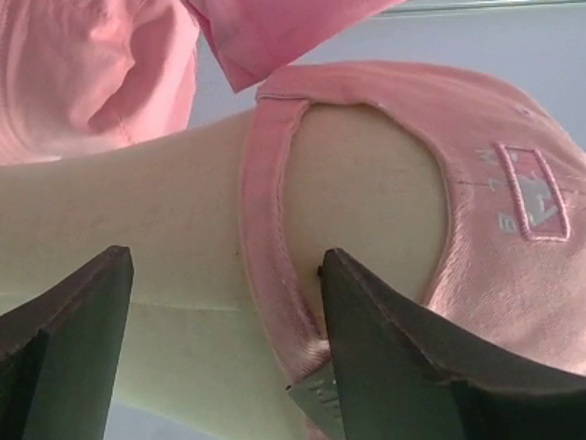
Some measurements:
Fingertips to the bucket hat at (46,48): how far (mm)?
approx. 309 millimeters
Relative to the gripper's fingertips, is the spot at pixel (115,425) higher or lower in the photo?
lower
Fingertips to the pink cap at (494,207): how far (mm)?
approx. 81 millimeters
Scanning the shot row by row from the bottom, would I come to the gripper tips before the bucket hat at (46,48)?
yes
